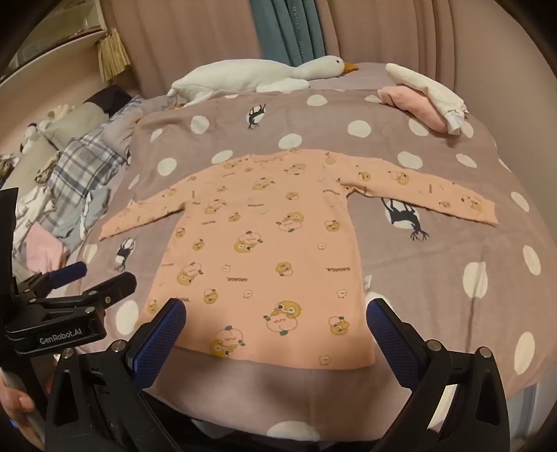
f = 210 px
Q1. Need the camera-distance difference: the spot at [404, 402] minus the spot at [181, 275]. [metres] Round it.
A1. -0.18 meters.

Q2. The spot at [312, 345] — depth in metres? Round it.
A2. 0.24 meters.

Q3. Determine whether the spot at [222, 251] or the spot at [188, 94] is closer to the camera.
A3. The spot at [222, 251].

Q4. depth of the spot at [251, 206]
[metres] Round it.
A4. 0.42 meters.

